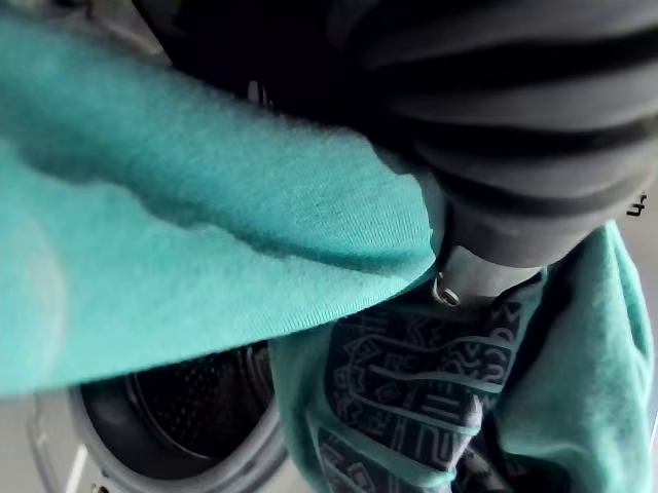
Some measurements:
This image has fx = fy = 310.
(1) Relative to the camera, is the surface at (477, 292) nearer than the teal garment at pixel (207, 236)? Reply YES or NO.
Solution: NO
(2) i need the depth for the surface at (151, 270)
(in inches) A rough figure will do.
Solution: Maybe 2in.
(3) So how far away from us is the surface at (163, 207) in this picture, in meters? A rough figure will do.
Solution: Around 0.06m.
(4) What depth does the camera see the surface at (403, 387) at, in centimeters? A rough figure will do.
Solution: 8cm.
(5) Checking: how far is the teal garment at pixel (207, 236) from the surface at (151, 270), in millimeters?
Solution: Looks like 11mm.
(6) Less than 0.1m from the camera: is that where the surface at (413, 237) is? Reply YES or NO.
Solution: YES
